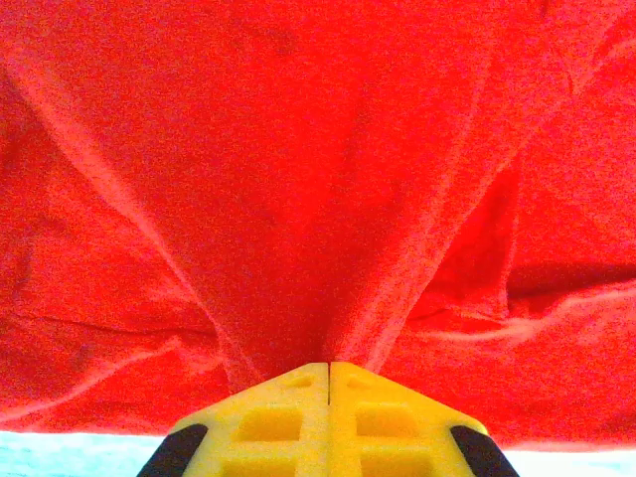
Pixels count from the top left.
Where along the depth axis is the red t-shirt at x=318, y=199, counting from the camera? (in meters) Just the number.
0.146
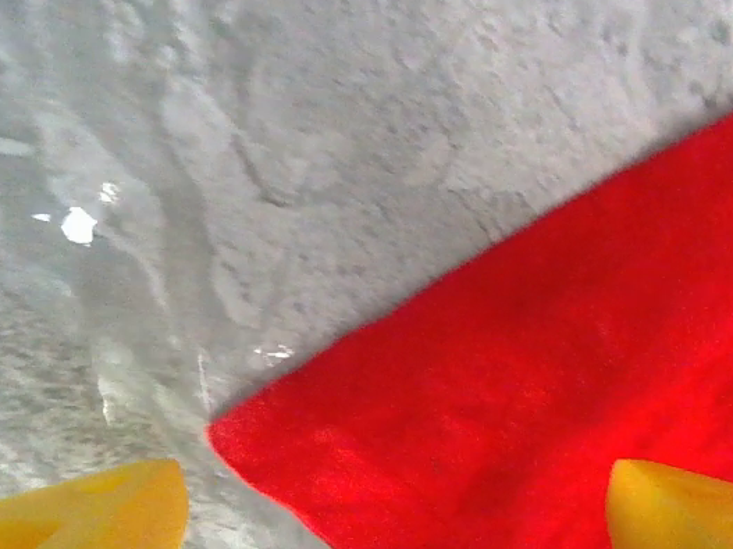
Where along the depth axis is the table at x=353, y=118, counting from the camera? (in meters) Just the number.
0.083
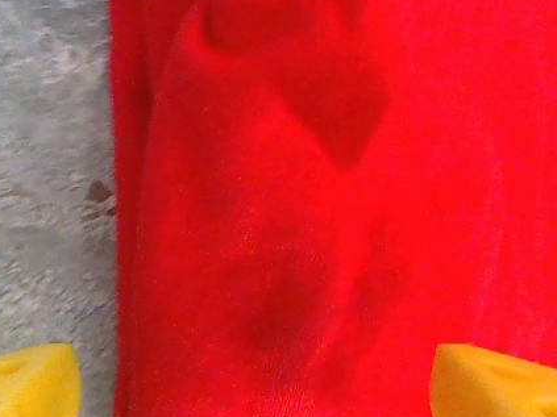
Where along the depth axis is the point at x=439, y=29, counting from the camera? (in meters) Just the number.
0.148
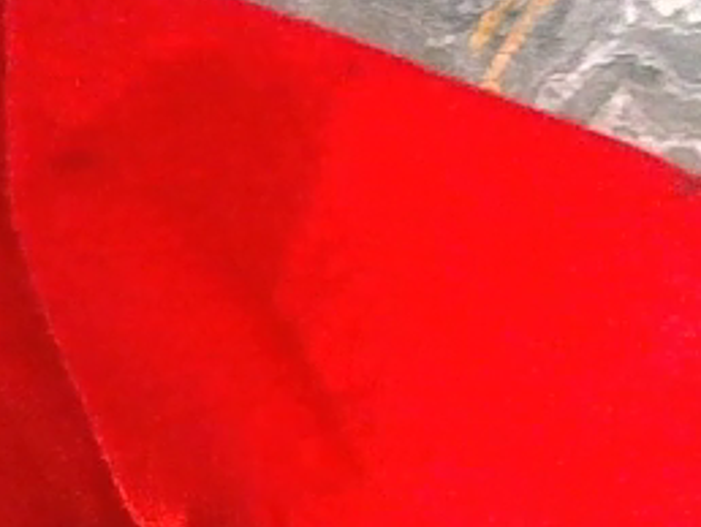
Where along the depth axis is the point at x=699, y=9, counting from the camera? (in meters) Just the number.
0.112
